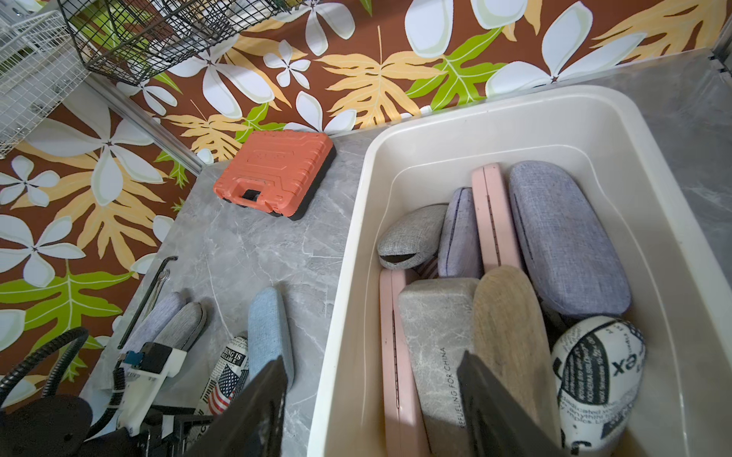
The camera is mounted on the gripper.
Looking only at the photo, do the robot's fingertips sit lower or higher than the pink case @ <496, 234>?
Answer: lower
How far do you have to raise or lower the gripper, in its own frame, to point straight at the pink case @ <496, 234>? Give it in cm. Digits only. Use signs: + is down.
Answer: 2.6
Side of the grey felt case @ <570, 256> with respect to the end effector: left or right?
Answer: right
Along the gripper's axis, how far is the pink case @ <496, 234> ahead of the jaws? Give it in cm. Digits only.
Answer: 15.4
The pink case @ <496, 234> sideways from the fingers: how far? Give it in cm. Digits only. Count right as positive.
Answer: 12.4
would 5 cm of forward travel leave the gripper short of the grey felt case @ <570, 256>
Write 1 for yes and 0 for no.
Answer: 1
